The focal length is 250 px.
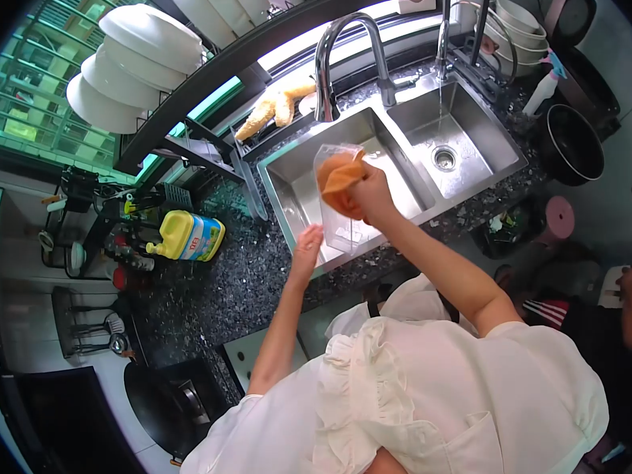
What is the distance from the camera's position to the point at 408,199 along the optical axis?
812 mm

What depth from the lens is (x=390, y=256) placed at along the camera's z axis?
24.75 inches

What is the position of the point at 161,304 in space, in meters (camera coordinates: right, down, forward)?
(-0.701, 0.297, 0.915)

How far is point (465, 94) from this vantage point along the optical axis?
616 millimetres

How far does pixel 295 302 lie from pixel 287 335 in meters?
0.07

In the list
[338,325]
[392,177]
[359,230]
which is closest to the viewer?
[338,325]

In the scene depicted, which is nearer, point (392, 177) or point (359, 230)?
point (359, 230)

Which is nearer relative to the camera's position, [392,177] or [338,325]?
[338,325]

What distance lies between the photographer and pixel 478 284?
0.983 ft

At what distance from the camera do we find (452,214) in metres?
0.58

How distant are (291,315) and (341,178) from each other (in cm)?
28.6

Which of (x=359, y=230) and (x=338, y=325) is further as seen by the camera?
(x=359, y=230)

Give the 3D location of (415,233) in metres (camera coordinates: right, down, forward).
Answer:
(0.151, -0.006, 0.351)

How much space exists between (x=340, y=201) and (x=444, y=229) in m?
0.34

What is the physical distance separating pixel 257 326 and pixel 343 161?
0.59 m

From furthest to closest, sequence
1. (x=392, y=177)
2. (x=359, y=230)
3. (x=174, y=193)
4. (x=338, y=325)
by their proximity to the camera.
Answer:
(x=392, y=177) > (x=174, y=193) > (x=359, y=230) > (x=338, y=325)

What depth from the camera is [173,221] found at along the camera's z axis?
60.7 cm

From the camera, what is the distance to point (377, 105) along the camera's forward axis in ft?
2.27

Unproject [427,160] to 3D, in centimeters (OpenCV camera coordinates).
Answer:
(41.3, -28.9, 81.6)

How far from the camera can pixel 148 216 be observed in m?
0.74

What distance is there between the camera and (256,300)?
74.2 centimetres

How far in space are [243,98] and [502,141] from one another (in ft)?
2.77

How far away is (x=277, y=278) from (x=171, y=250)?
0.34 m
